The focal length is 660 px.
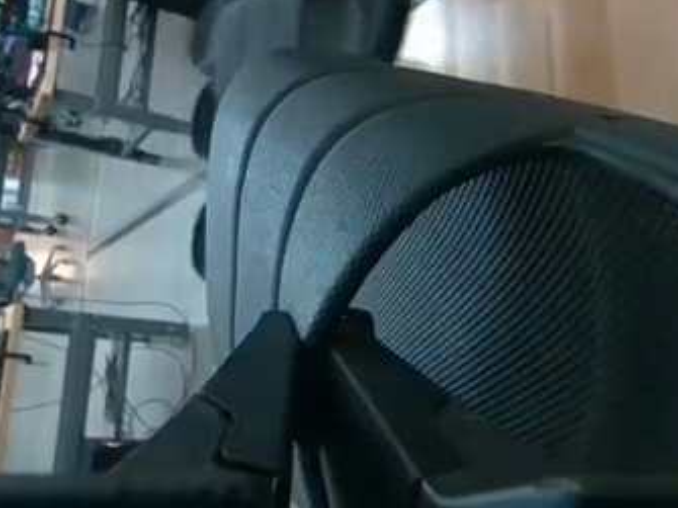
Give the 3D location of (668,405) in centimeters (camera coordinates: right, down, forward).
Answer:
(5.4, 2.5, 11.6)

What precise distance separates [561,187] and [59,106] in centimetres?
367.4

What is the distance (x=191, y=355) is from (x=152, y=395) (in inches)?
18.24

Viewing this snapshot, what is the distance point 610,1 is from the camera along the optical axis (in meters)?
0.46

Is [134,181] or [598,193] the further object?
[134,181]

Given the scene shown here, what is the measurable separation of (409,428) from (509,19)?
52.3 cm

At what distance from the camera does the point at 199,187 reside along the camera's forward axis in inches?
126.43

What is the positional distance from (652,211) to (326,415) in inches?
2.55

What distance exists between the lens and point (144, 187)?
12.982 ft

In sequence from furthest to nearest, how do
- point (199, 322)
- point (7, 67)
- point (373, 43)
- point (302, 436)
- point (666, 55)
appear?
point (7, 67) > point (199, 322) > point (666, 55) > point (373, 43) > point (302, 436)

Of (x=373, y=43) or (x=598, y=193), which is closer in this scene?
(x=598, y=193)

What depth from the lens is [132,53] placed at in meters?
3.69

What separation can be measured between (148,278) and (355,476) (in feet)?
12.12

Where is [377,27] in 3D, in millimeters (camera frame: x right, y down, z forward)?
(21, -127, 369)

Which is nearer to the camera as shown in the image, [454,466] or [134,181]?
[454,466]

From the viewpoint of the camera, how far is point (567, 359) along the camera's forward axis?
0.12m

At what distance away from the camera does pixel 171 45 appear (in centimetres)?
375.5

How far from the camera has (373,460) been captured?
0.232 feet

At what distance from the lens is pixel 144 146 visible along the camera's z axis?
4.05m

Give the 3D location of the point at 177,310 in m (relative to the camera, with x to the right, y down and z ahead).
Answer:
(-0.803, 0.280, 3.181)

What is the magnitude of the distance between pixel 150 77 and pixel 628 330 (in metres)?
3.86

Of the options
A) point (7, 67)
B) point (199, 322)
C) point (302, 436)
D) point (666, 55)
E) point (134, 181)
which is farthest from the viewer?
point (134, 181)

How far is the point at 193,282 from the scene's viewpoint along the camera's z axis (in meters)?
3.08
